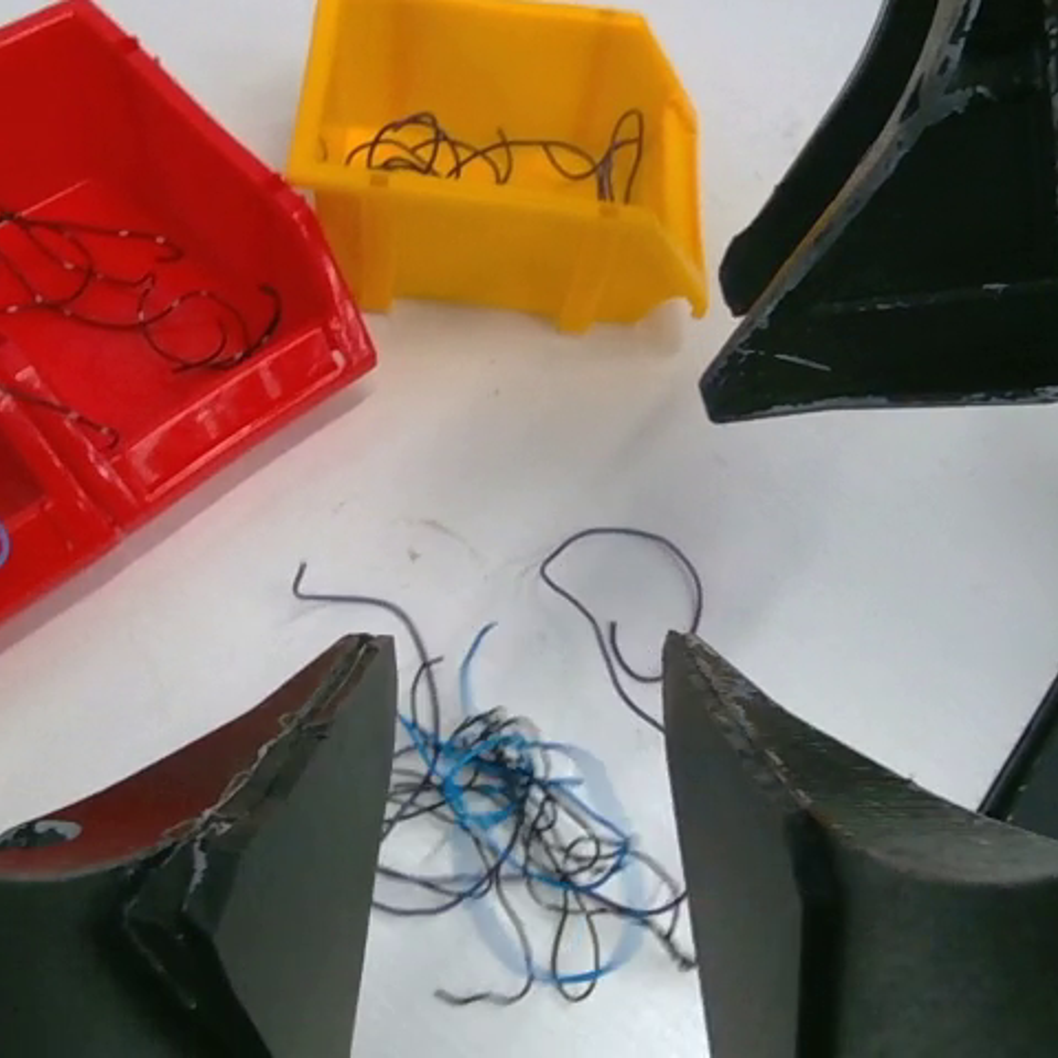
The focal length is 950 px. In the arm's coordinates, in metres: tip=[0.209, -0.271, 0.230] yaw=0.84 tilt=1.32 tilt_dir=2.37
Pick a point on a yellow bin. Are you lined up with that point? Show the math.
Yellow bin: pixel (494, 148)
Spot straight below the gripper: (432, 847)
Offset right in the image: about 0.015 m
Offset up in the image: about 0.325 m
Image right, in the arm's axes = (cos(yaw), sin(yaw)) = (cos(0.84), sin(0.84)) = (0.667, 0.745)
Image up, in the arm's axes = (-sin(yaw), cos(yaw)) = (-0.745, 0.667)
Move = offset right * image right + offset up * image up = 0.015 * (0.667, 0.745) + 0.325 * (-0.745, 0.667) = (-0.232, 0.228) m
Target = tip + move = (0.209, -0.271) + (-0.232, 0.228) = (-0.023, -0.043) m
Distance to move = sqrt((-0.232)^2 + 0.228^2) = 0.325 m
Lined up (within 0.02 m)? 0.325 >= 0.02, so no
